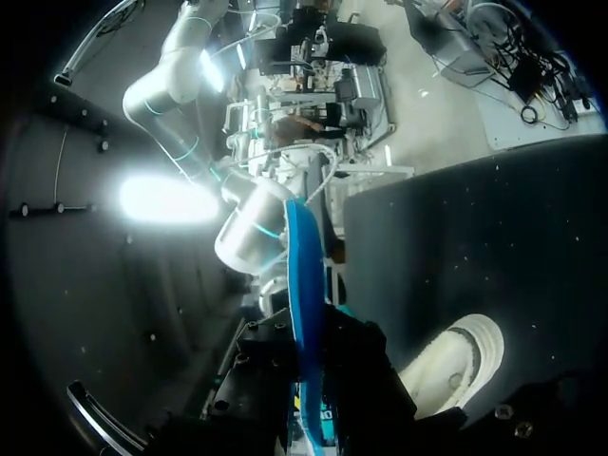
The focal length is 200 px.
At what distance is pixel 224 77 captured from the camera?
404.8 cm

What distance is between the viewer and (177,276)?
318.0 cm

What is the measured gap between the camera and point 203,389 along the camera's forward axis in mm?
2425

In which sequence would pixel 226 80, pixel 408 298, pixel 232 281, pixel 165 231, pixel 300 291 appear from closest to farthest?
1. pixel 300 291
2. pixel 408 298
3. pixel 165 231
4. pixel 226 80
5. pixel 232 281

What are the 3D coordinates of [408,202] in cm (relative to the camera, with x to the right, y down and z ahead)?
(15.3, -4.8, 28.2)

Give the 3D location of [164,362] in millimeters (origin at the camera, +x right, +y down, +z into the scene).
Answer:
(-2305, 2042, 2062)

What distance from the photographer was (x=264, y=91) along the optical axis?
150.4 cm

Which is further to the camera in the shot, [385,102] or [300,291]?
[385,102]

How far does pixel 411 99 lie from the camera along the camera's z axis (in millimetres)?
1093

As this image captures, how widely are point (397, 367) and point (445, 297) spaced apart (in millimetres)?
211

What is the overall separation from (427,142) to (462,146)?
0.332 meters

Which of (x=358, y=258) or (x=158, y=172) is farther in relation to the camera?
(x=158, y=172)

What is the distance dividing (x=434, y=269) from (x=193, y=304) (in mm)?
4515

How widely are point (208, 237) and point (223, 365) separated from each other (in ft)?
10.398

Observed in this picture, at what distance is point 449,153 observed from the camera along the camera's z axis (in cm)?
88.2

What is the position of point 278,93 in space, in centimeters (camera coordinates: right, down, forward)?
(-30.1, -136.4, 158.9)

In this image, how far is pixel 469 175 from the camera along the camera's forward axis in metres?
0.149

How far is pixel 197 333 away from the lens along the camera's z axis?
11.653 feet

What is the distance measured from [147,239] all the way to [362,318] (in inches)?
124.57

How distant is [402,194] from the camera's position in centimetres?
29.8

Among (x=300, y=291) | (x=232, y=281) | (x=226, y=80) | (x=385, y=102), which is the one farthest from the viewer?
(x=232, y=281)

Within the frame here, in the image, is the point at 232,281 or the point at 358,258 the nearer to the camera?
the point at 358,258

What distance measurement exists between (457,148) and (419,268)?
39.08 inches
